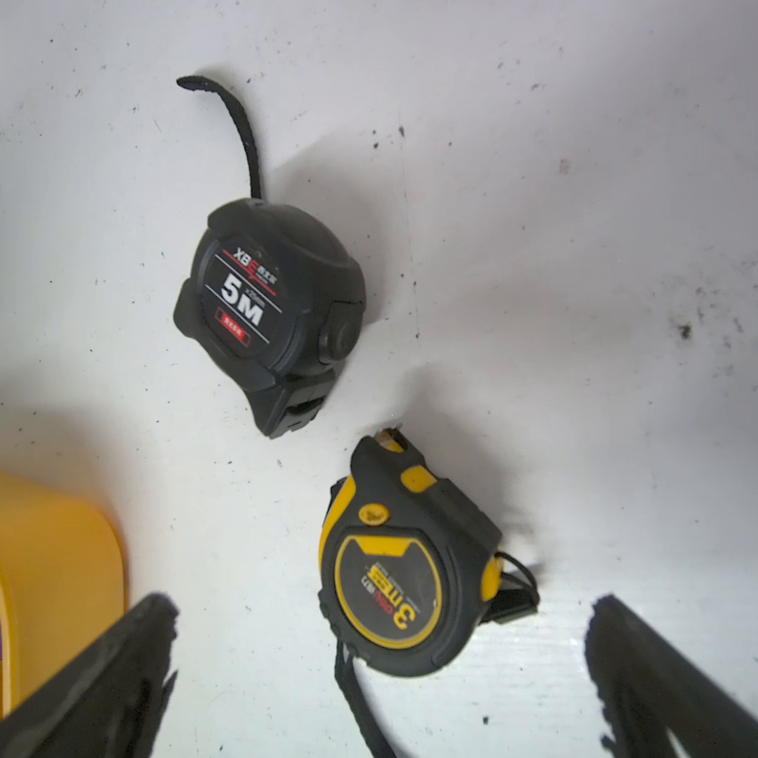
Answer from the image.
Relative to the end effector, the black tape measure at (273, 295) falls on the left.
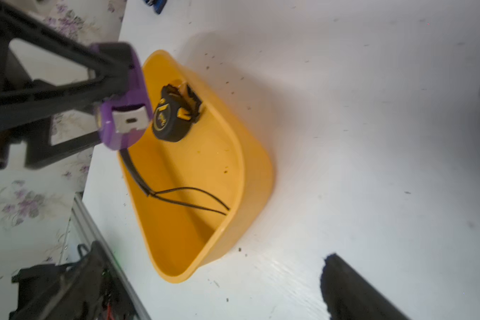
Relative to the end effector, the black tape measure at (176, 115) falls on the left.
